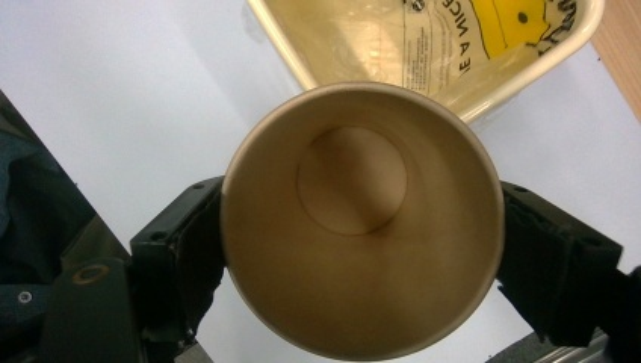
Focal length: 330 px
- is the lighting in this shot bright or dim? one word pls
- Dim
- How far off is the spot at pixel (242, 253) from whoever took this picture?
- The spot at pixel (242, 253) sits about 88 mm away.
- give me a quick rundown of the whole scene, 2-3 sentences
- A black gripper is holding a plain brownish cup, seen from above with its open end facing the camera. Behind it is a cream-coloured tray or container with a clear plastic bag in it that has yellow and black printing. They're over a white surface, with some dark fabric at the left edge and a strip of wood at the upper right.
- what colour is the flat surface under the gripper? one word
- White
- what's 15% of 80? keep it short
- It's 12
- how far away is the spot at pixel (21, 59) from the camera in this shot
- 324 mm.
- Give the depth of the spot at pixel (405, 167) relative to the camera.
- It's roughly 157 mm from the lens.
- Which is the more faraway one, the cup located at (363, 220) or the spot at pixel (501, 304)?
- The spot at pixel (501, 304) is the more distant one.
